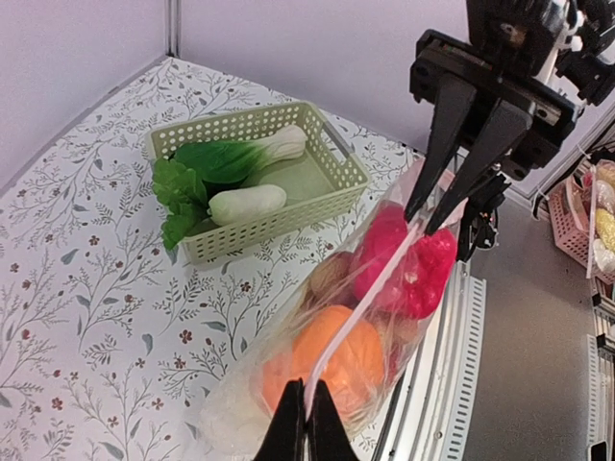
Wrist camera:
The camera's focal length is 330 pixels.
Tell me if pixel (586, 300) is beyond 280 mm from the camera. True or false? true
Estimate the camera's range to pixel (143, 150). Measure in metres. ~0.522 m
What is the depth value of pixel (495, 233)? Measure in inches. ~23.4 in
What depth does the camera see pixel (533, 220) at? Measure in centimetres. ~66.1 cm
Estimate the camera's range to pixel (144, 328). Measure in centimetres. ~36.5 cm
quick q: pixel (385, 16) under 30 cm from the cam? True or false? false
